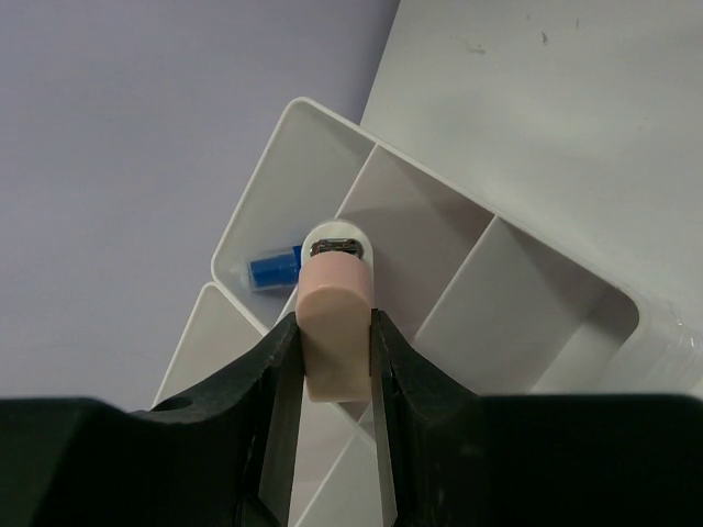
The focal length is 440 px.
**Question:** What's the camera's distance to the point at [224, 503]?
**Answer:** 0.064 m

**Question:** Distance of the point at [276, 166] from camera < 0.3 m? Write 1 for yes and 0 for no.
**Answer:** 1

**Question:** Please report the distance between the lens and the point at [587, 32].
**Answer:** 0.234 m

